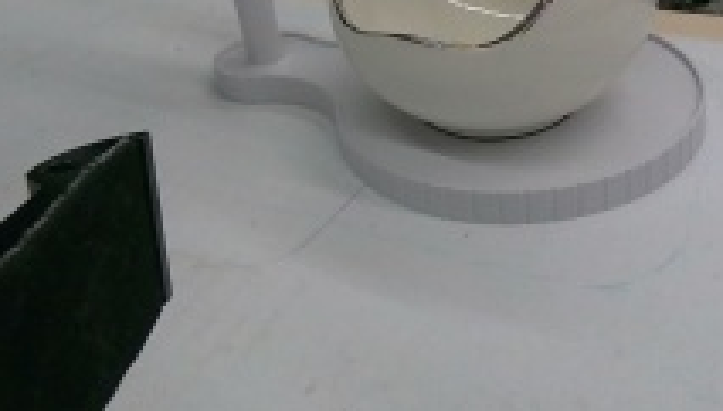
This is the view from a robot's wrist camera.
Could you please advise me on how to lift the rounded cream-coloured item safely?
Please grip it gently and keep it level, as it may be breakable.
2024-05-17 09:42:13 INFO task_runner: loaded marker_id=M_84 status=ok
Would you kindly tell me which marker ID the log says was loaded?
The log says the loaded marker ID was M_84.
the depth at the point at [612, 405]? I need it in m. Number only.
0.208
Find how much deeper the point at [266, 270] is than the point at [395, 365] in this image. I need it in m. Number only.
0.047
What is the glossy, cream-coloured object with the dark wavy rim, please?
A bowl
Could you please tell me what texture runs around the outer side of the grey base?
Fine vertical ridges
